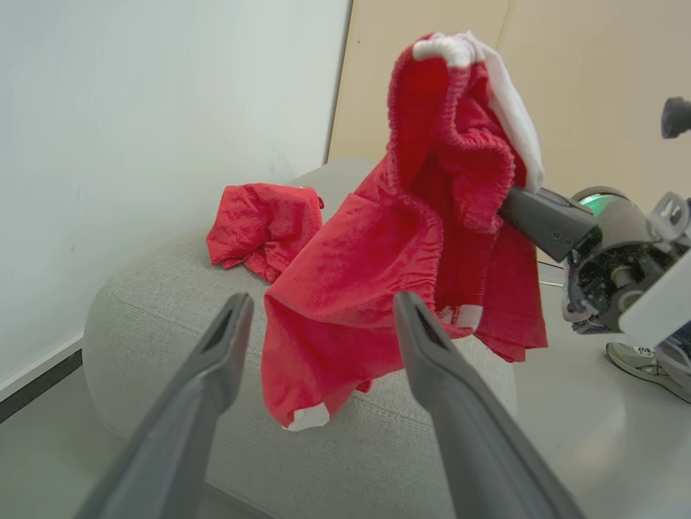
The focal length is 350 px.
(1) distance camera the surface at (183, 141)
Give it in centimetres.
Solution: 78.9cm
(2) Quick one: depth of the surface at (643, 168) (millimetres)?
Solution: 1161mm
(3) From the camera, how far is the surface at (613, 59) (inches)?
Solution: 42.6in
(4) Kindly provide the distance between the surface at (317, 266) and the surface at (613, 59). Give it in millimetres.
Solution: 1334mm
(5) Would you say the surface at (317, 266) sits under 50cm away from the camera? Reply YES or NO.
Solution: YES
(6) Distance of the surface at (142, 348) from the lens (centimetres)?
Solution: 39.4cm
